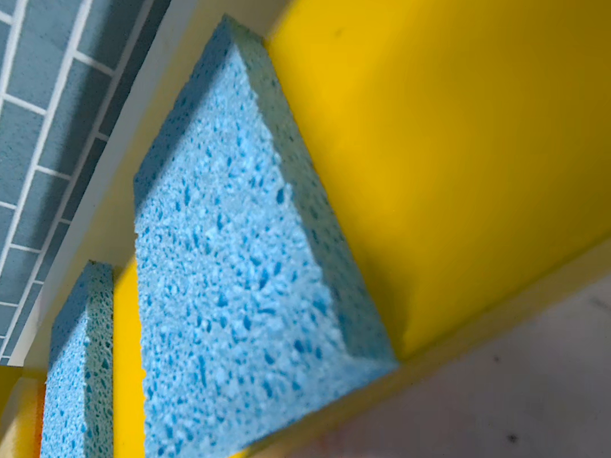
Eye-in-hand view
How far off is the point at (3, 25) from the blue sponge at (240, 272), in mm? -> Approximately 333mm
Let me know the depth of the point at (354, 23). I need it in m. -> Approximately 0.112m
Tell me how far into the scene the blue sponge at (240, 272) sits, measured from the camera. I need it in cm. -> Approximately 9.2cm
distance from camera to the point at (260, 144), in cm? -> Approximately 10.1cm
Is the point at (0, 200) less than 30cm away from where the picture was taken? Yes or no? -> No
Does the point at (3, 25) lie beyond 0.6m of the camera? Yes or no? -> No
